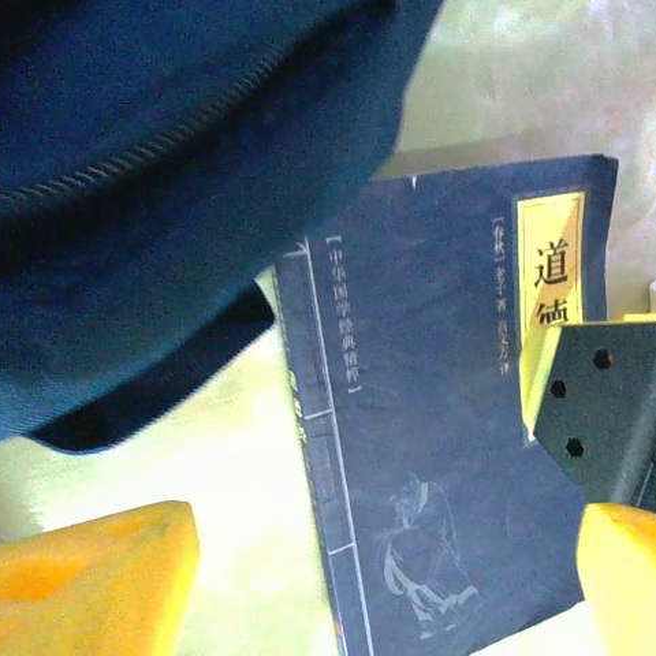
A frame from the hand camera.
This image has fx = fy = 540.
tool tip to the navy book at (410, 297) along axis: 9 cm
